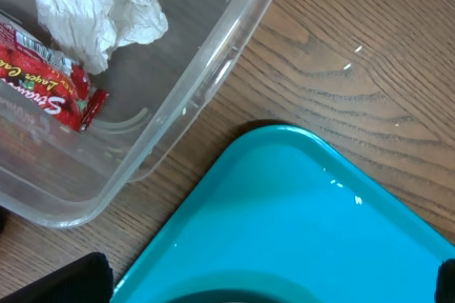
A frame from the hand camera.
the red wrapper horizontal offset from tool tip: left 0.135 metres
end effector to the red wrapper axial: 0.121 metres
Wrist camera up/down from the tool axis toward the red wrapper: up
